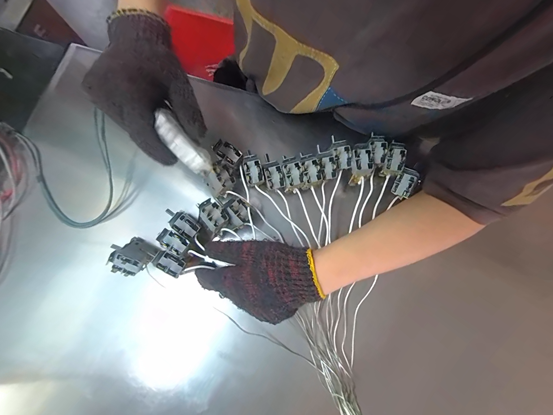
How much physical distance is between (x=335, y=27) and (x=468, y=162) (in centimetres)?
20.7

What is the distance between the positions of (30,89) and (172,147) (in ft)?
1.467

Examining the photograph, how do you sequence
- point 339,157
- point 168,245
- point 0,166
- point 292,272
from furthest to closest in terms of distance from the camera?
point 0,166 → point 339,157 → point 168,245 → point 292,272

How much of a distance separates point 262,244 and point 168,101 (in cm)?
18.3

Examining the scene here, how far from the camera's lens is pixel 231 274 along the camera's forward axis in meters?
0.284

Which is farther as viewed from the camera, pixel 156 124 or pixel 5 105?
pixel 5 105

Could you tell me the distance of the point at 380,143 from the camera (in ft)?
1.087

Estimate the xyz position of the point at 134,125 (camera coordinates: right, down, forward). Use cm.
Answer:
(-13.4, -7.6, 23.1)

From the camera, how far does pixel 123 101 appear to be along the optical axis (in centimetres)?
22.8

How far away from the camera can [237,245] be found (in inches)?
11.58

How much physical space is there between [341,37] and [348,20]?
15 mm

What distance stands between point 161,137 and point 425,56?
0.802 feet

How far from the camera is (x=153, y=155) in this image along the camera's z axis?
0.249m

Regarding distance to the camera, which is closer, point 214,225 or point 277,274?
point 277,274

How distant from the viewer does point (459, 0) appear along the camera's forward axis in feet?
0.533

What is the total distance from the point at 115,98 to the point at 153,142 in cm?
5.0

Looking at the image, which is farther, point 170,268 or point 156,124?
point 170,268

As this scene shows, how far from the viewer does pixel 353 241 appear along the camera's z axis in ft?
0.962

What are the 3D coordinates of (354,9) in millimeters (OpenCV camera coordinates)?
(61, -156, 194)

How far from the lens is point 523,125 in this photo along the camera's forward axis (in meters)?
0.237

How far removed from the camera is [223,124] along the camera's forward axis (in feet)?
1.442

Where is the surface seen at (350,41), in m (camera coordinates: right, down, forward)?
(0.064, -0.144, 0.214)

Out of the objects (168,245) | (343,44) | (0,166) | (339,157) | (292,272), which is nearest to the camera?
(343,44)
